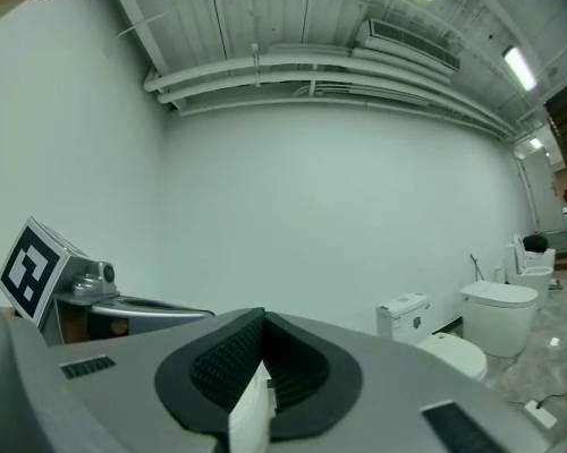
> How far is the point at (188,206) from where the picture was taken?
Approximately 1.27 meters.
> How far is the point at (261,151) from where the picture was taken?
Approximately 1.39 meters.
> How far is the point at (339,249) from where the picture was taken?
Approximately 1.27 meters.
